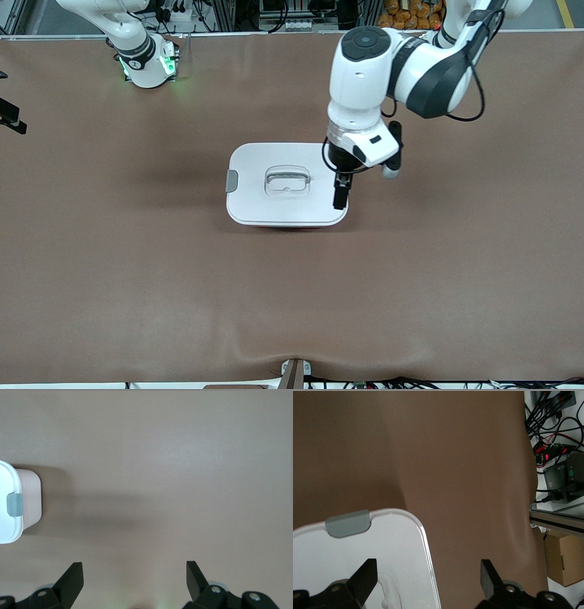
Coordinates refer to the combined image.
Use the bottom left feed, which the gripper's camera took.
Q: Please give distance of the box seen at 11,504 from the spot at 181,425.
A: Around 0.523m.
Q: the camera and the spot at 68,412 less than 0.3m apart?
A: no
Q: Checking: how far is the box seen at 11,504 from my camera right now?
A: The camera is 0.409m from the box seen at 11,504.
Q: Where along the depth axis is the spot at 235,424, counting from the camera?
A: I'd say 0.555m.
